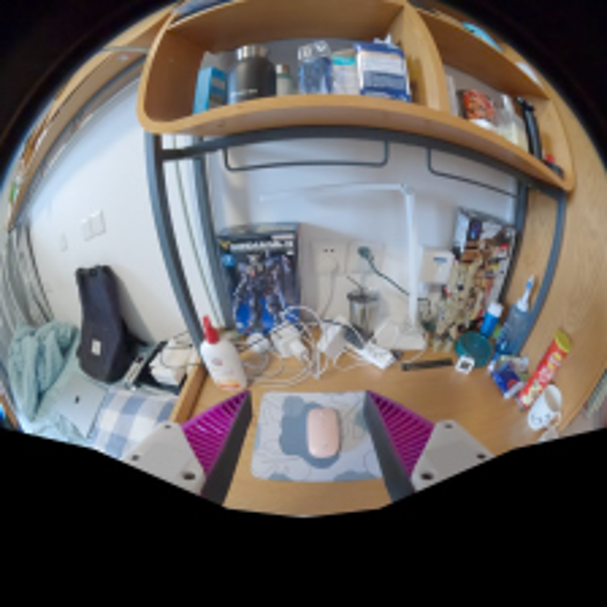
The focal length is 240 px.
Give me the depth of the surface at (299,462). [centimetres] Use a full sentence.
From where the picture was taken, the surface at (299,462) is about 37.6 cm away.
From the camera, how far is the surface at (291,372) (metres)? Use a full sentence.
The z-distance from the camera to the surface at (291,372) is 0.568 m.
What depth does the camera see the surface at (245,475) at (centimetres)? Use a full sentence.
From the lens, the surface at (245,475) is about 35.0 cm away.
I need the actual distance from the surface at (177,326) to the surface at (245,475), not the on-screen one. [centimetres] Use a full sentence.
The direct distance between the surface at (177,326) and the surface at (245,475) works out to 64.6 cm.
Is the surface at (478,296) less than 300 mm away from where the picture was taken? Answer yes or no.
no
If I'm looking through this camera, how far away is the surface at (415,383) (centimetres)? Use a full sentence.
Seen from the camera, the surface at (415,383) lies at a depth of 50.7 cm.
